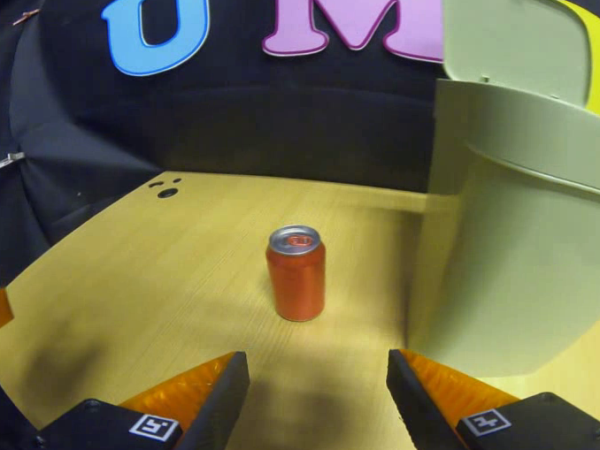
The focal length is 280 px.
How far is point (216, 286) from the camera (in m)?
0.377
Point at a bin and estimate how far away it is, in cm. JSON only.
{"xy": [534, 255], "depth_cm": 13.2}
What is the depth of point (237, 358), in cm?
13.2
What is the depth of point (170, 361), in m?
0.267
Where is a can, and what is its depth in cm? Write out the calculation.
Pixel: (296, 274)
Opposite edges: (269, 274), (325, 274)
Size in pixels = 325 - 269 = 56 px
Real size ~ 5.8 cm
Depth = focal length * real size / size in pixels = 280 * 5.8 / 56 = 29.0 cm
